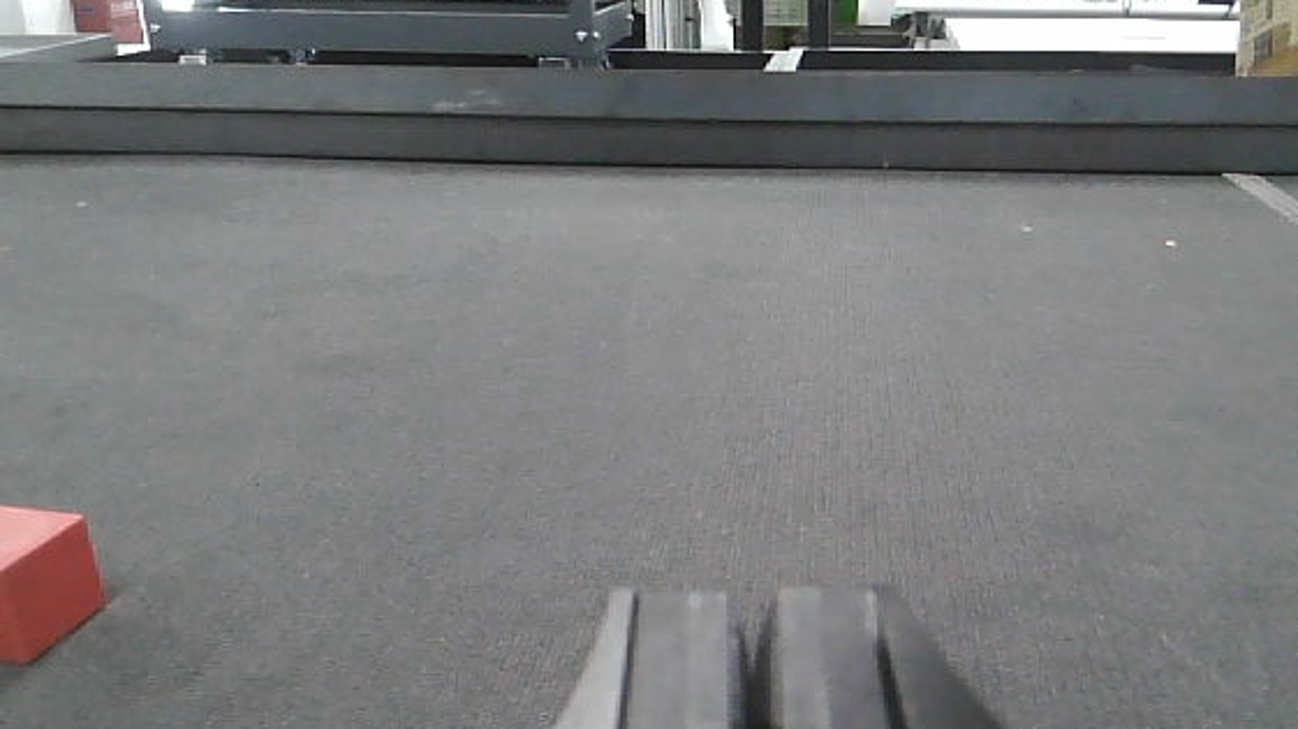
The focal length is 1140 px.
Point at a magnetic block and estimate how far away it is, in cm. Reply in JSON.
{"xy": [40, 579], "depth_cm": 36.1}
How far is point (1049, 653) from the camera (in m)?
0.359
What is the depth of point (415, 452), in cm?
49.5
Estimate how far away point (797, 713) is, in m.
0.093
